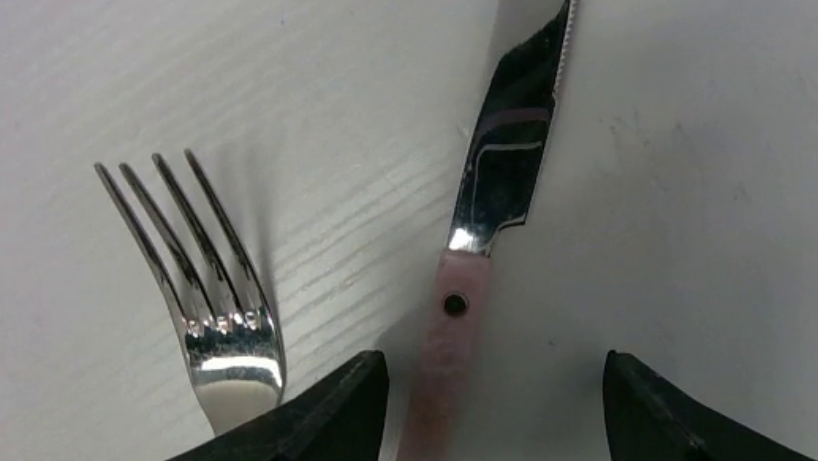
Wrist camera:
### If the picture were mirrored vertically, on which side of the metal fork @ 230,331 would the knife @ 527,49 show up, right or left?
right

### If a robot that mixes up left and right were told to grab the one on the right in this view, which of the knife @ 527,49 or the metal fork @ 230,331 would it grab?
the metal fork

